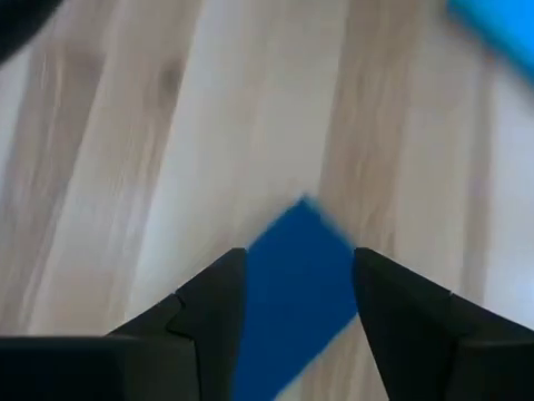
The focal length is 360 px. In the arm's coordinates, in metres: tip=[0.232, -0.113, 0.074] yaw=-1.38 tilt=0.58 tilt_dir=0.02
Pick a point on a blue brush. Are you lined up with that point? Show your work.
Blue brush: pixel (300, 301)
Going straight down, the gripper lands at: (272, 274)
Offset right in the image ~ 0.016 m
Offset up in the image ~ -0.014 m
Image right, in the arm's axes = (cos(yaw), sin(yaw)) = (cos(-1.38), sin(-1.38)) = (0.190, -0.982)
Image up, in the arm's axes = (-sin(yaw), cos(yaw)) = (0.982, 0.190)
Move = offset right * image right + offset up * image up = 0.016 * (0.190, -0.982) + (-0.014) * (0.982, 0.190) = (-0.011, -0.018) m
Target = tip + move = (0.232, -0.113) + (-0.011, -0.018) = (0.221, -0.131) m
Length of the move = sqrt((-0.011)**2 + (-0.018)**2) = 0.021 m
Lined up (within 0.02 m)? 0.021 >= 0.02, so no
